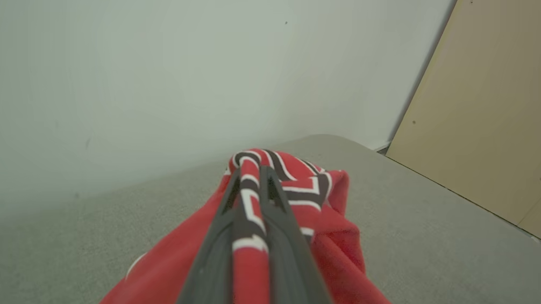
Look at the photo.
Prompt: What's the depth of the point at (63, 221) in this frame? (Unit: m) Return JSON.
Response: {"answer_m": 0.243}

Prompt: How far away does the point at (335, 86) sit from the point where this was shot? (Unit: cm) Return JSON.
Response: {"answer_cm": 80.0}

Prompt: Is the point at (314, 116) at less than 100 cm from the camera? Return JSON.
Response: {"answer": true}

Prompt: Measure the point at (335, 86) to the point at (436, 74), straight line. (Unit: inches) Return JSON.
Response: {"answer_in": 20.3}

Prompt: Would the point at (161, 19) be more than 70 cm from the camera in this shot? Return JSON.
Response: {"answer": false}

